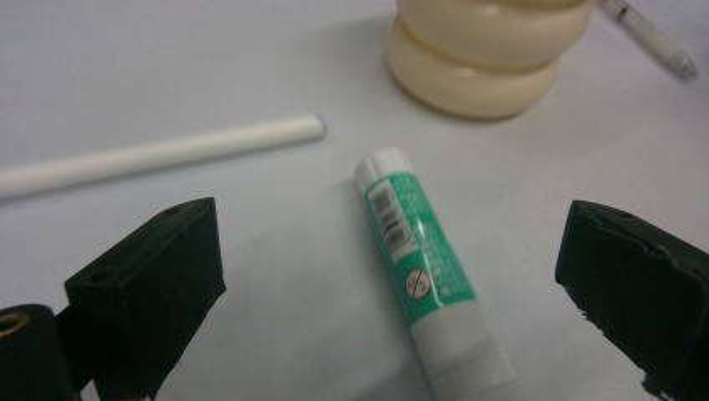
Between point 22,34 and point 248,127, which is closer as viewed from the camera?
point 248,127

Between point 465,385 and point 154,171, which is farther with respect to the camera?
point 154,171

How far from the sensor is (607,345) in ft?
0.454

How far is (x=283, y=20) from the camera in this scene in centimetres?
26.1

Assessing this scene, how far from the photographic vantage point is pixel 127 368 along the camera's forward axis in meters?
0.061

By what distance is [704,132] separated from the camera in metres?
0.224

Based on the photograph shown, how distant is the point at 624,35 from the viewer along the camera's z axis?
292mm

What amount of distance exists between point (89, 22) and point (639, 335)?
322 millimetres

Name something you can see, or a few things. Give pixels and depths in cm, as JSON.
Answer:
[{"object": "glue stick", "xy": [427, 269], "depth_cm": 12.6}, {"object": "thin white stick", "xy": [158, 154], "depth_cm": 17.6}]

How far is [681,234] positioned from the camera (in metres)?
0.175

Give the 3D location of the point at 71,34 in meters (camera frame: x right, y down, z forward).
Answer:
(-0.181, -0.107, 0.231)

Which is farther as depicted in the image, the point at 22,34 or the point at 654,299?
the point at 22,34

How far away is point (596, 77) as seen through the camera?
9.88 inches

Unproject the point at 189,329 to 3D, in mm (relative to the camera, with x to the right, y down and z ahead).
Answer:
(-35, 28, 77)

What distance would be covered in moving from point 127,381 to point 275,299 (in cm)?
7.8

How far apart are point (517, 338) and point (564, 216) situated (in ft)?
0.231

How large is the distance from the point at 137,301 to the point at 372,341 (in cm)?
9.0

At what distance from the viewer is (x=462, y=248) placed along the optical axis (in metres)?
0.159
